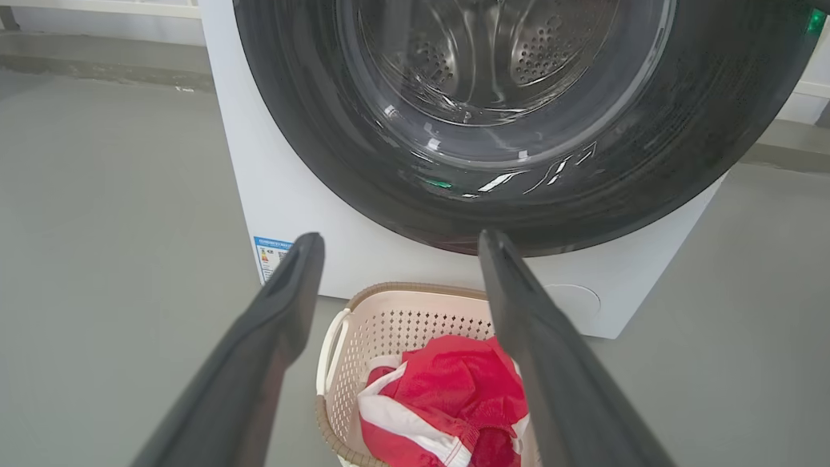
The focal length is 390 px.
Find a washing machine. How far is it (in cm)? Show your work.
Position in the image: (509, 65)
Opposite edges: (223, 118), (771, 118)
Apparent size = 771 − 223 = 548 px
Actual size ≈ 56.9 cm
Distance from the camera = focal length × actual size ÷ apparent size = 390 × 56.9 ÷ 548 = 40.5 cm
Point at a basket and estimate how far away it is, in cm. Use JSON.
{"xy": [402, 313], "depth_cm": 55.6}
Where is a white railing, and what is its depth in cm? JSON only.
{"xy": [186, 9], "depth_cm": 121.4}
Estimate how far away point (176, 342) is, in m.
0.60
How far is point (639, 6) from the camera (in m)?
0.35
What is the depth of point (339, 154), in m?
0.45
